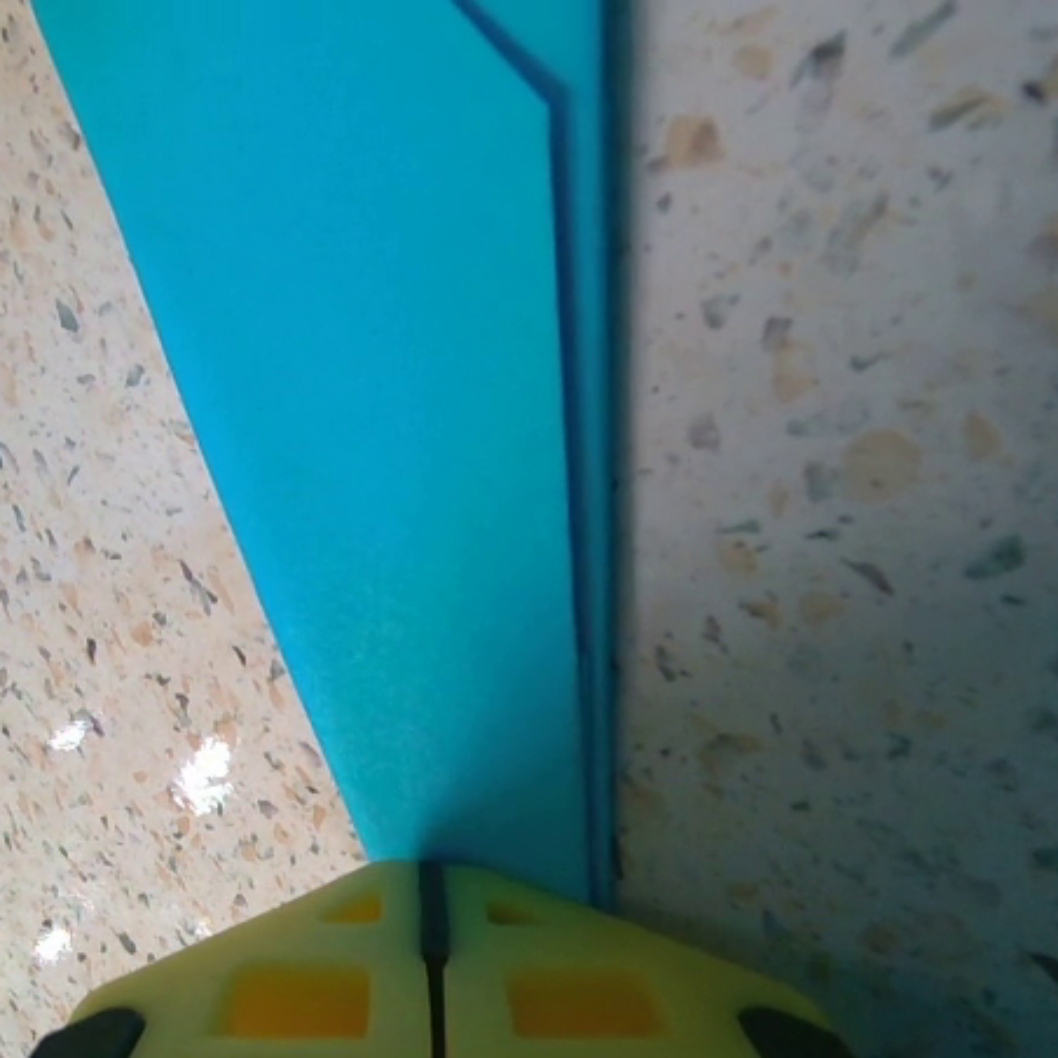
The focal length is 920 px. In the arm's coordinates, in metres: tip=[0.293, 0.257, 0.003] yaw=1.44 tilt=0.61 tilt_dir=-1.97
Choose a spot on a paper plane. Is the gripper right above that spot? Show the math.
Paper plane: at (378, 422)
Where the gripper would land: (446, 906)
Offset right in the image ≈ -0.004 m
Offset up in the image ≈ 0.049 m
Image right, in the arm's axes = (cos(yaw), sin(yaw)) = (cos(1.44), sin(1.44)) = (0.130, 0.991)
Image up, in the arm's axes = (-sin(yaw), cos(yaw)) = (-0.991, 0.130)
Move = offset right × image right + offset up × image up = -0.004 × (0.130, 0.991) + 0.049 × (-0.991, 0.130) = (-0.049, 0.002) m
Goal = tip + move = (0.293, 0.257) + (-0.049, 0.002) = (0.244, 0.259) m
Distance to move = √((-0.049)² + 0.002²) = 0.049 m
Lined up (within 0.02 m)? 0.049 ≥ 0.02, so no
